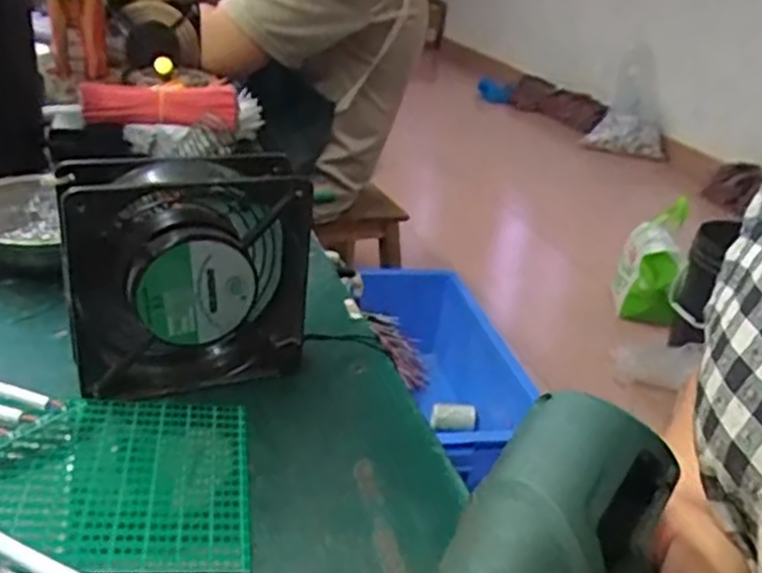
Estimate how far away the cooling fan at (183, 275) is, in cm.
39.0
